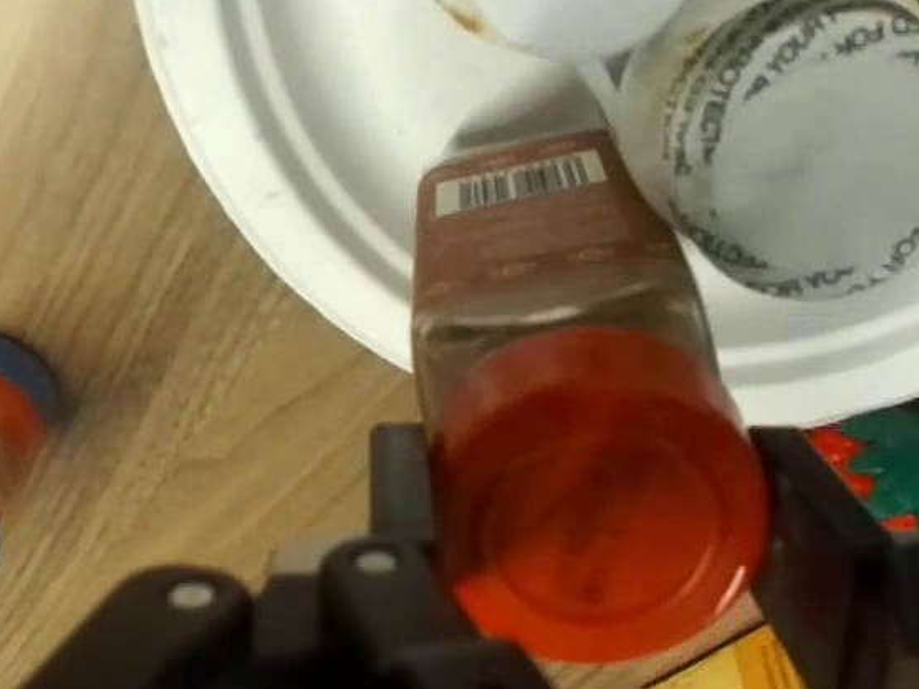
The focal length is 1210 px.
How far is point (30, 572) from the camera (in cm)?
33.7
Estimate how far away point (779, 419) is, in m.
0.267
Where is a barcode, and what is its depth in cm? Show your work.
Position in the image: (552, 176)
Edge pixels: (436, 200), (601, 164)
Size in pixels = sqrt((601 - 436)^2 + (200 - 164)^2) = 169 px
Physical size: about 2.9 cm
Distance from the camera = focal length * physical size / size in pixels = 1210 * 2.9 / 169 = 20.8 cm
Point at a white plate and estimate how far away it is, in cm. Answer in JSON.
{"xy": [323, 81], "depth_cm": 23.9}
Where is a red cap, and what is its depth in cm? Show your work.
Position in the image: (603, 487)
Edge pixels: (587, 329), (614, 660)
Size in pixels = sqrt((614 - 587)^2 + (660 - 329)^2) = 332 px
Physical size: about 4.4 cm
Distance from the camera = focal length * physical size / size in pixels = 1210 * 4.4 / 332 = 16.0 cm
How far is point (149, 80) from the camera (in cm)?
24.9
